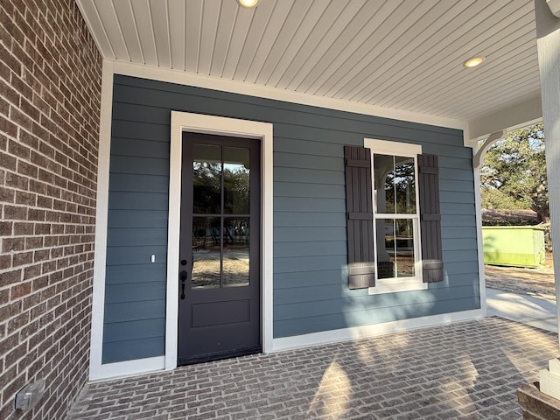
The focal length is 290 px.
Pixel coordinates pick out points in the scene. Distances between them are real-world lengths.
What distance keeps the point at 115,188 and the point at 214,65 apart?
4.87ft

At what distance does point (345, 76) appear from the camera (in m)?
3.05

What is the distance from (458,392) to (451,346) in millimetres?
1012

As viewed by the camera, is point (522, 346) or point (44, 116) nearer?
point (44, 116)

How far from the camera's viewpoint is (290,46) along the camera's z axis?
2535 mm

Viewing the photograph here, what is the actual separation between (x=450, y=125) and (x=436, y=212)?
133 cm

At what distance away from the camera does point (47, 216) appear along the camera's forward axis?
5.57ft

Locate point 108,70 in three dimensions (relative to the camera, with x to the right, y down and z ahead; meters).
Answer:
(-1.58, -1.28, 2.67)

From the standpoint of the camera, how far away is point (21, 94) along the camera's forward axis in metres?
1.39

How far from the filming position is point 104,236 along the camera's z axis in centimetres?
258

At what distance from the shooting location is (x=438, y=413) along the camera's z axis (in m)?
2.05

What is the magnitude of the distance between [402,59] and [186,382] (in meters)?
3.49

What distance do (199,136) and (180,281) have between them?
148 centimetres

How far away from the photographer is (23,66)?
1.40 meters

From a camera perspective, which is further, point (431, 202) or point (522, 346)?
point (431, 202)

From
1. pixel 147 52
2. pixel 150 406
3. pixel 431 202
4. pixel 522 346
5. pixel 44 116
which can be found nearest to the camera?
pixel 44 116

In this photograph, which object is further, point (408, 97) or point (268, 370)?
point (408, 97)

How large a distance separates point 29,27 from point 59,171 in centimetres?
78

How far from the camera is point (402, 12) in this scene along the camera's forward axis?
2.14 metres

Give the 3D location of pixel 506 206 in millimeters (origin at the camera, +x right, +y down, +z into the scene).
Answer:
(9448, -128, 12156)

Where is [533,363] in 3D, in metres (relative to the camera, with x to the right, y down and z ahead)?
(2.41, 1.46, 2.76)

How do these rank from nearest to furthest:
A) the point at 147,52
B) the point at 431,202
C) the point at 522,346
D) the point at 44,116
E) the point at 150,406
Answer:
the point at 44,116 < the point at 150,406 < the point at 147,52 < the point at 522,346 < the point at 431,202

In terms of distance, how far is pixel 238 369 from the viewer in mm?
2686
